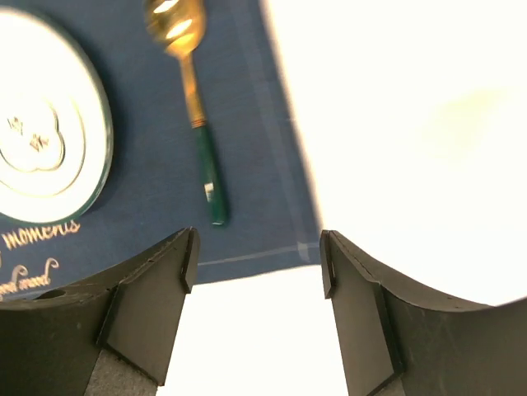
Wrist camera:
Please find the distance between the spoon near column 196, row 107 and the gripper's fingertips. 14.5 cm
